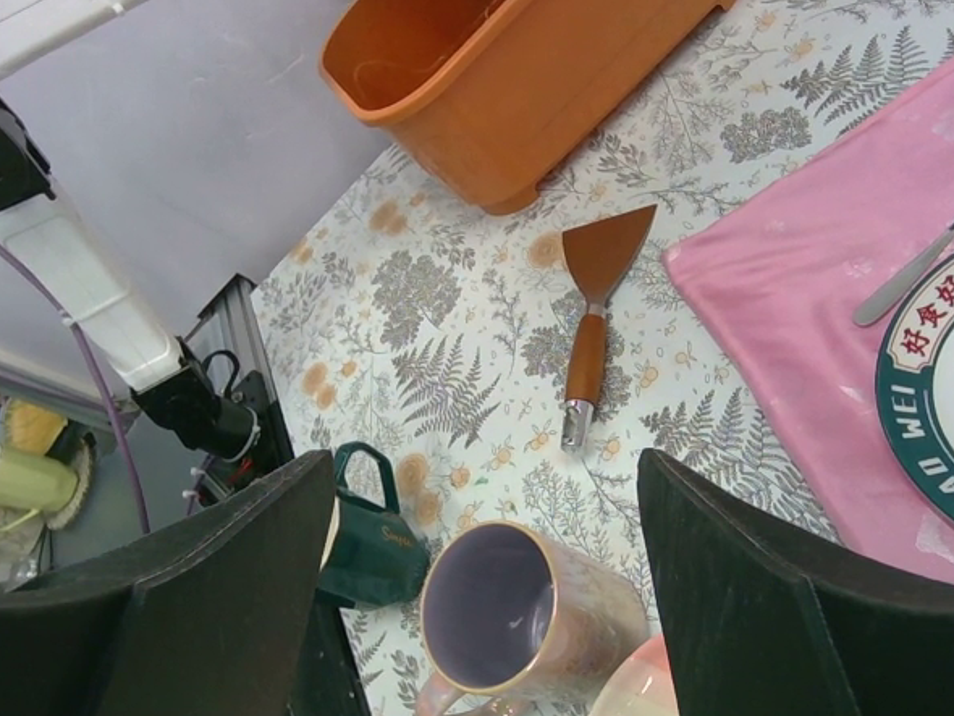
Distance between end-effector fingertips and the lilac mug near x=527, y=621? 27 cm
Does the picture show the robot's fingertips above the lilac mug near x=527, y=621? yes
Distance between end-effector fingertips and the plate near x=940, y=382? 31 cm
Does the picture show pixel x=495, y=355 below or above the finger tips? above
